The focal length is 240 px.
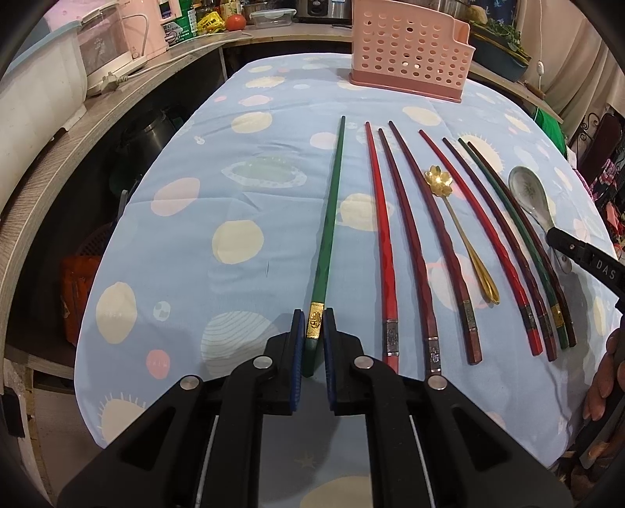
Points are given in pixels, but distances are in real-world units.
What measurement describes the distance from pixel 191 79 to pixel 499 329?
72.6 centimetres

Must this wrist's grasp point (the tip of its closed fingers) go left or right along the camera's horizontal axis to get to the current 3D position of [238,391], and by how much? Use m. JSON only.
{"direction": "left", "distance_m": 0.021}

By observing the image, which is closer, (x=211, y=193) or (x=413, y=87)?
(x=211, y=193)

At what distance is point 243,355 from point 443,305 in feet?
0.393

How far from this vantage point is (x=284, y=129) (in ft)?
0.717

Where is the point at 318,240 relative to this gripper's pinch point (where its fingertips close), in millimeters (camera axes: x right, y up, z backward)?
(3, 43, -22)

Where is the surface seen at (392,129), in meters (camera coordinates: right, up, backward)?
(0.083, 0.130, -0.218)

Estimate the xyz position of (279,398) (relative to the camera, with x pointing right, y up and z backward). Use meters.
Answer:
(-0.010, -0.043, -0.061)

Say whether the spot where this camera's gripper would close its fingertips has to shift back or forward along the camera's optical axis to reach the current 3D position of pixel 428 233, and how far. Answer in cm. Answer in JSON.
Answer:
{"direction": "forward", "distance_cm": 2.4}

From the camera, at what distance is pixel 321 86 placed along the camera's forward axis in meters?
0.280

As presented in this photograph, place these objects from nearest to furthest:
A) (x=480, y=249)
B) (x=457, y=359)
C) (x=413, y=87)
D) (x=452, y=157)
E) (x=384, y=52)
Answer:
(x=457, y=359) < (x=480, y=249) < (x=452, y=157) < (x=384, y=52) < (x=413, y=87)

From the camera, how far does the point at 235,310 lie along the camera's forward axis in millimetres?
131

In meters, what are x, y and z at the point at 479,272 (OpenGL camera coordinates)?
(0.115, -0.013, -0.136)

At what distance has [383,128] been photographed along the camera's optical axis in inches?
8.65

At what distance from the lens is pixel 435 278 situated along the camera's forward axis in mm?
138

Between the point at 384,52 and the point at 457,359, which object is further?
the point at 384,52

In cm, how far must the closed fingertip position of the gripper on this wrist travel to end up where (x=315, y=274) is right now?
2.5

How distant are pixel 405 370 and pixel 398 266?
6.3cm

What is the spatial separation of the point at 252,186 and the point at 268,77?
27.5 cm

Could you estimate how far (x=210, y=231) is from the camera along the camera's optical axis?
0.158 metres

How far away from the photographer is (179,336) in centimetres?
12.2

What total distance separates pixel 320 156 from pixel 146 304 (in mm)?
178

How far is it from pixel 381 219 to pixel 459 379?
0.377 feet

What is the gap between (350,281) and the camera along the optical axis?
0.455 feet

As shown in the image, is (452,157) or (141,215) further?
(452,157)

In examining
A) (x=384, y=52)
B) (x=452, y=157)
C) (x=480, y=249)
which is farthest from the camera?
(x=384, y=52)

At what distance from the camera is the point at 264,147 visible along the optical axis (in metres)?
0.203
